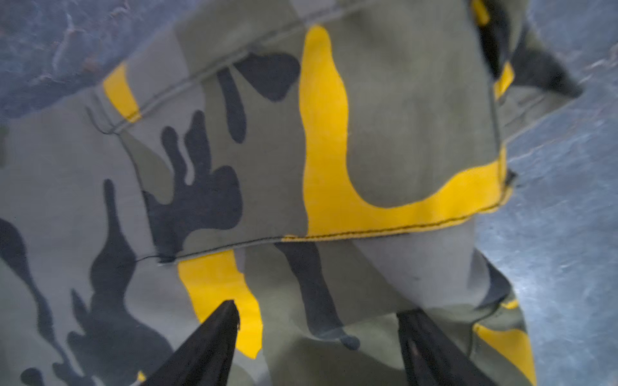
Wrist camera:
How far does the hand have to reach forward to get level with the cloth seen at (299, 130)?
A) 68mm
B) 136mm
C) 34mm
C) 34mm
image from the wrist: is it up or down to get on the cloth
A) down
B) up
B) up
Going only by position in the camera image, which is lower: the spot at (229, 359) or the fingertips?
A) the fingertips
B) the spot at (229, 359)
B) the spot at (229, 359)
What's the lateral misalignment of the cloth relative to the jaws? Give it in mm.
4mm left
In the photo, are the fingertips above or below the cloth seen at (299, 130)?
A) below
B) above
A) below
